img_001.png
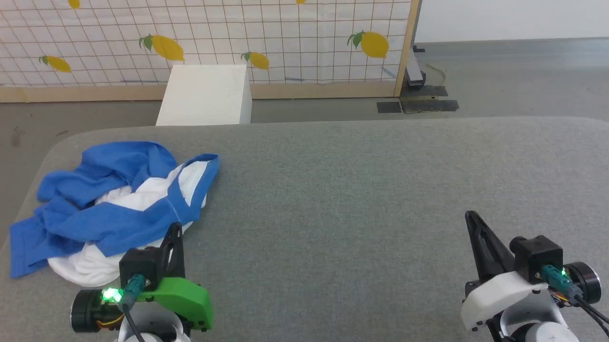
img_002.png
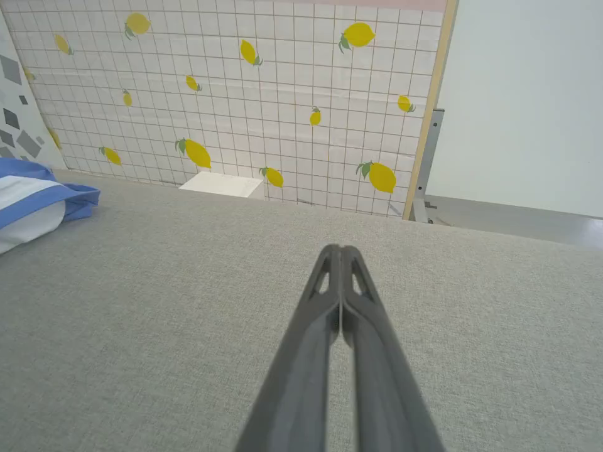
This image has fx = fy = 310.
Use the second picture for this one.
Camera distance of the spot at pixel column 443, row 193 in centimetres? 105.8
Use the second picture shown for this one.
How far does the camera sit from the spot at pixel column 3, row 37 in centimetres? 98.5
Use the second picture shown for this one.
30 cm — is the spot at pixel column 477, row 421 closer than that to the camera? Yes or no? yes
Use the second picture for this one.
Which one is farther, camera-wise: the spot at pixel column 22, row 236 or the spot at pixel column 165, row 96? spot at pixel column 165, row 96
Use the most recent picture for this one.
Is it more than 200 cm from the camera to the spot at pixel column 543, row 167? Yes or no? no
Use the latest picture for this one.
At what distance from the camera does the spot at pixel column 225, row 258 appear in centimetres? 33.7
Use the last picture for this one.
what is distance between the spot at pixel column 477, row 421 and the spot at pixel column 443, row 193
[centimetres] 97.4
